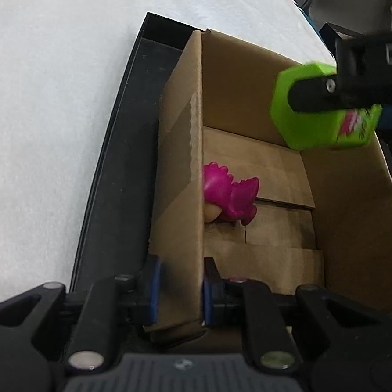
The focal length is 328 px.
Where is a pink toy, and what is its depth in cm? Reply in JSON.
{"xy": [230, 193], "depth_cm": 23.0}
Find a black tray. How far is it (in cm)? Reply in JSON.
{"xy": [116, 157], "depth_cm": 25.3}
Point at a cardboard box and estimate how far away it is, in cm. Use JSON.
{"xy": [354, 223], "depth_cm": 22.9}
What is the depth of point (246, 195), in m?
0.233
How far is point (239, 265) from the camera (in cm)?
23.3
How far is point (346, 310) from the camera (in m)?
0.078
